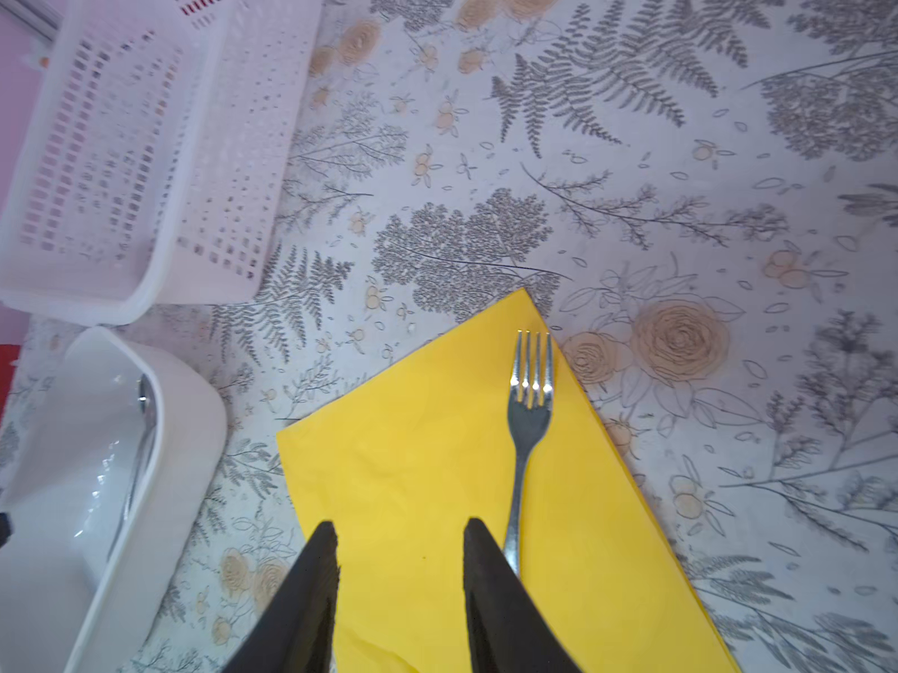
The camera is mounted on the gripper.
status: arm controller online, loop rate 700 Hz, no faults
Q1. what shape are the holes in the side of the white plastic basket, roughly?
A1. They look like small round dots.

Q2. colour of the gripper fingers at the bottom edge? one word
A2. Black

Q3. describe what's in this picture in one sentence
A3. A gripper is over a floral-patterned tablecloth with a fork lying on a yellow napkin and two white plastic containers off to the left.

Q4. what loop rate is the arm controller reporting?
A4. It's reporting a loop rate of 700 Hz.

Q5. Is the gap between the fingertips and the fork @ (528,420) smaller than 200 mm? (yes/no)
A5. Yes.

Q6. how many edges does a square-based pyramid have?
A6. A square-based pyramid has eight edges.

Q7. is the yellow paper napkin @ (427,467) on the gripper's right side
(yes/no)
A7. Yes.

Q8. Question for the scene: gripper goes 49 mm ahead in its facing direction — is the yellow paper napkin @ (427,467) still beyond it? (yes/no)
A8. Yes.

